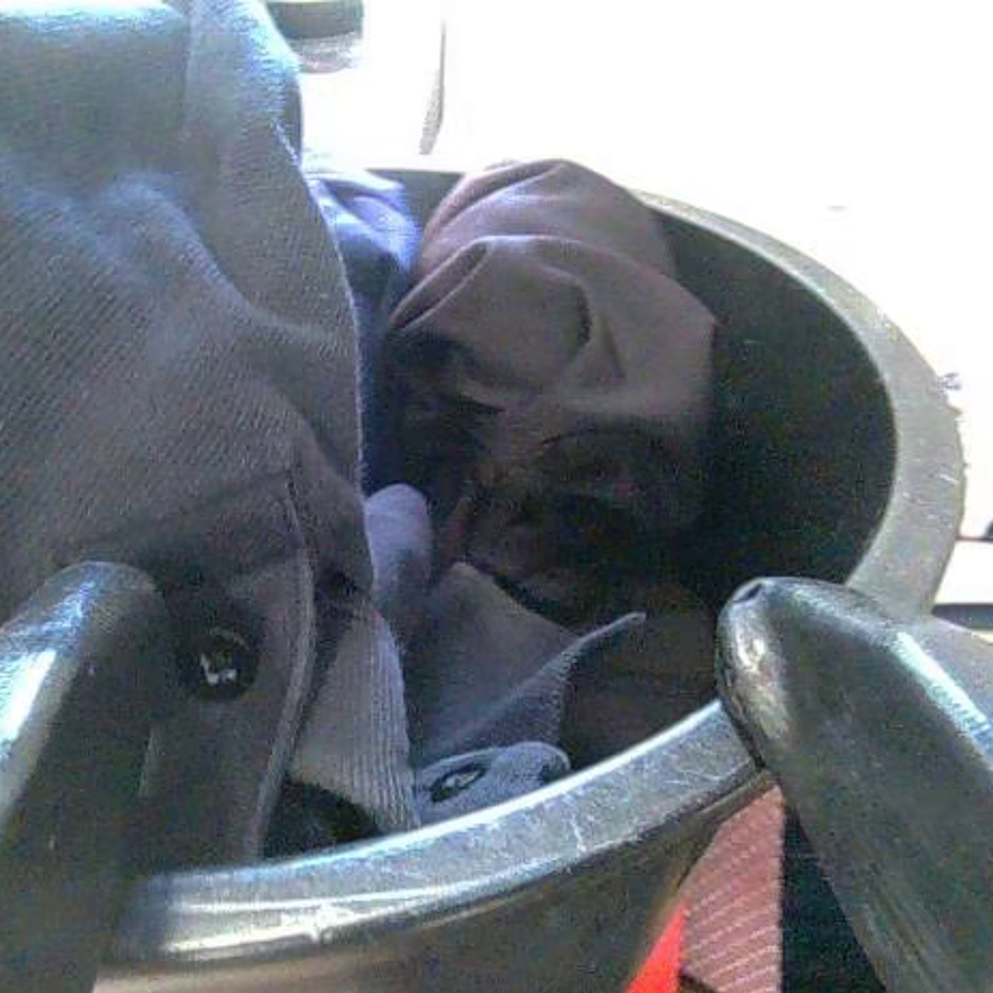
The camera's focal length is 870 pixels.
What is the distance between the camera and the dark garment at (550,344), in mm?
207
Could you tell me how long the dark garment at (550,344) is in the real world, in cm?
12.0
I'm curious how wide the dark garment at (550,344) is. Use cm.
7.9
